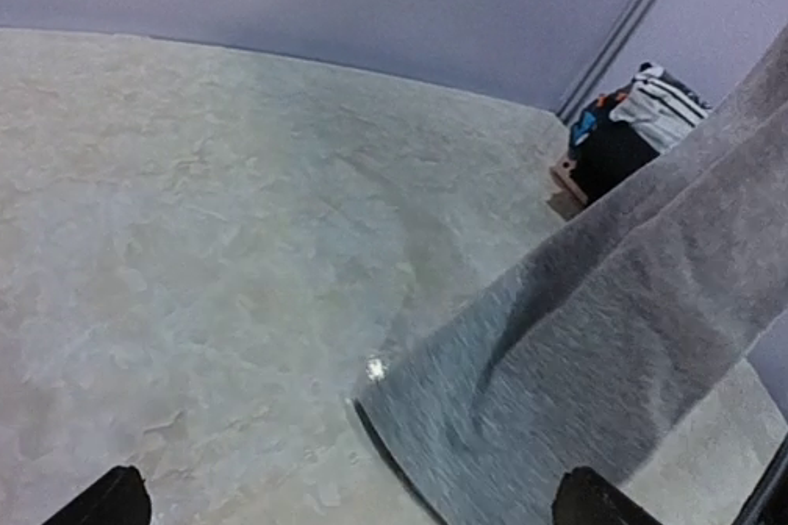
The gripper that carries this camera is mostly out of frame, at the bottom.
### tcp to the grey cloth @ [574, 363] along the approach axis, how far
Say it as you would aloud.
seventeen centimetres

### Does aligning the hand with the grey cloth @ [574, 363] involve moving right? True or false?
true

